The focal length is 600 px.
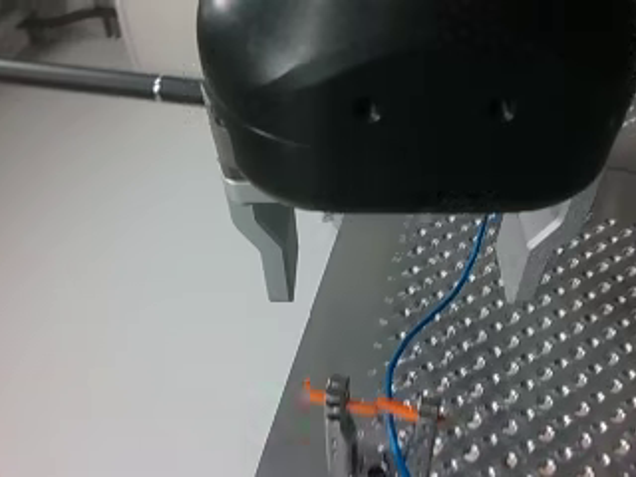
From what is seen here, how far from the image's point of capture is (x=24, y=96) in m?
1.982

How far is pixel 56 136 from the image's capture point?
1816mm

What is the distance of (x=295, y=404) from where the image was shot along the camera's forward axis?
352 millimetres

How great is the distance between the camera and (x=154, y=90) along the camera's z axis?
2.258ft

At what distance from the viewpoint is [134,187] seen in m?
1.622

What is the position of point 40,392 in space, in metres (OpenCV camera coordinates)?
(-0.514, 0.287, 1.154)

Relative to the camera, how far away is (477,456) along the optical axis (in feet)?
1.053

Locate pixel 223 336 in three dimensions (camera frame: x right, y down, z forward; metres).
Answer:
(-0.188, 0.197, 1.215)

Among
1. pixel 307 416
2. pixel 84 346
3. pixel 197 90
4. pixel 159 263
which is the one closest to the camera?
pixel 307 416

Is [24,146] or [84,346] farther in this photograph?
[24,146]

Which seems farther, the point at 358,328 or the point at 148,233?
the point at 148,233

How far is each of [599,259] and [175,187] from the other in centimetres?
132.4

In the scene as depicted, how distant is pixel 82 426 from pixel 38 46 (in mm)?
1560

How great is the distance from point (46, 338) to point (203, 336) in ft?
1.035

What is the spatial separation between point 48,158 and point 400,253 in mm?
1543

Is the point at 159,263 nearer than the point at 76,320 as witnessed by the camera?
No

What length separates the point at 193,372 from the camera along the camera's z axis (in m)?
1.159

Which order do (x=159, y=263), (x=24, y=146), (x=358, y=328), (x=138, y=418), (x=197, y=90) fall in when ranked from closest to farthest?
1. (x=358, y=328)
2. (x=197, y=90)
3. (x=138, y=418)
4. (x=159, y=263)
5. (x=24, y=146)

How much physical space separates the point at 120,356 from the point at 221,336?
0.642ft

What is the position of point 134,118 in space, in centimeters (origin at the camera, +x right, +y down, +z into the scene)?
(-54.6, -35.8, 185.8)

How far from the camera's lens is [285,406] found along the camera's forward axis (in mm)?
352

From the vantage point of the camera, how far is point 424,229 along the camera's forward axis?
456 mm

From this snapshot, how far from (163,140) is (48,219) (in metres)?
0.398
